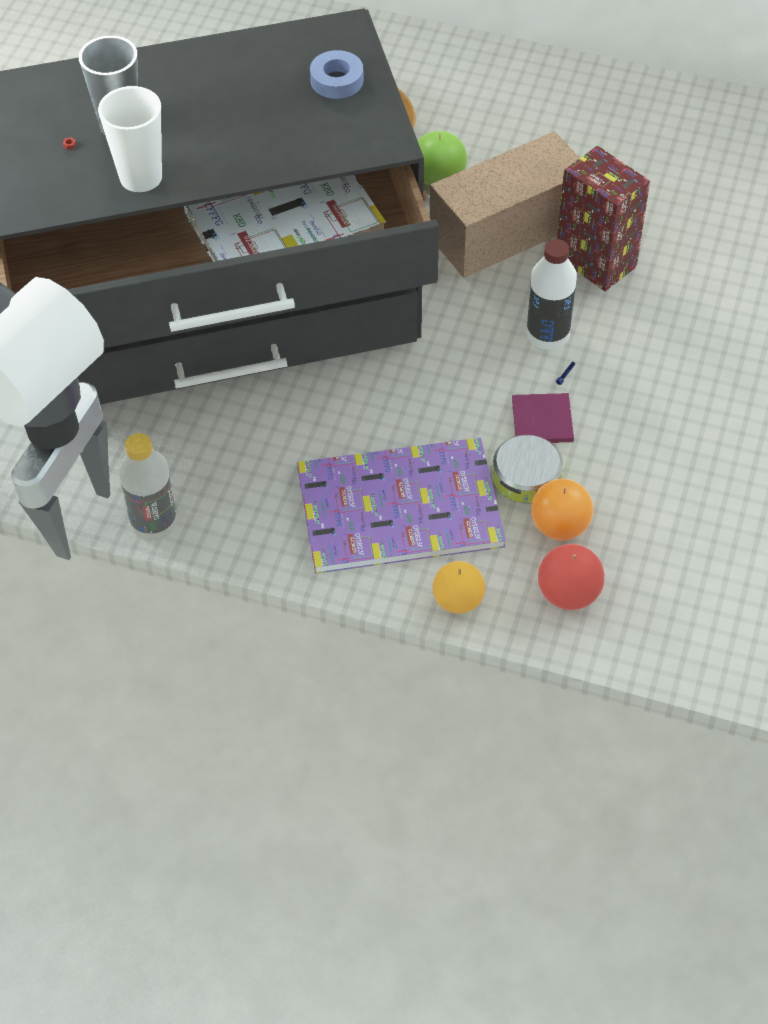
the book @ (399, 505) / the box @ (501, 204) distance - 0.45m
Distance (point (422, 309), the can @ (525, 466)) - 0.31m
distance camera to the box @ (501, 204) - 2.32m
point (560, 595) camera distance - 2.03m
the can @ (525, 466) observed depth - 2.16m
the book @ (399, 505) depth from viewpoint - 2.15m
distance to point (154, 589) minus distance to point (479, 290) - 0.46m
distance between point (560, 595) and point (504, 167) - 0.64m
